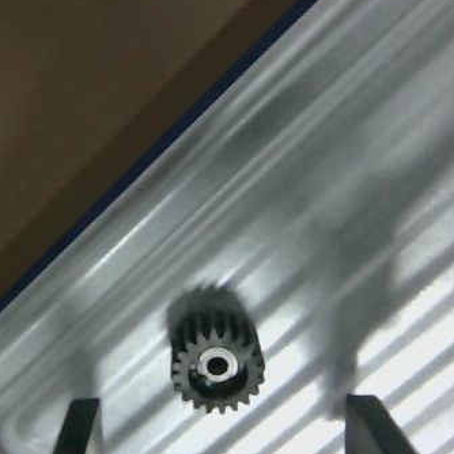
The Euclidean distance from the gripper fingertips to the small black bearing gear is 2 cm.
